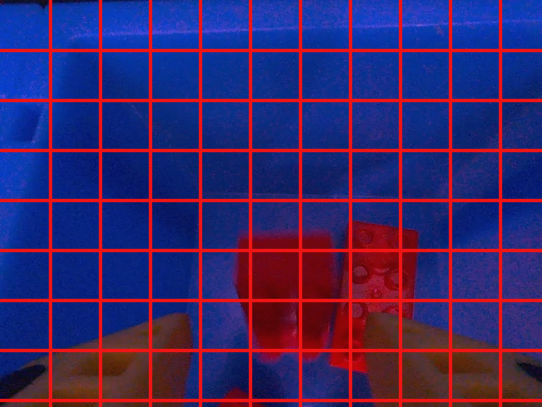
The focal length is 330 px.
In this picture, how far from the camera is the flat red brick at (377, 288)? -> 14.4cm.
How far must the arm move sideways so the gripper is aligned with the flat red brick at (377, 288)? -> Right 4.4cm.
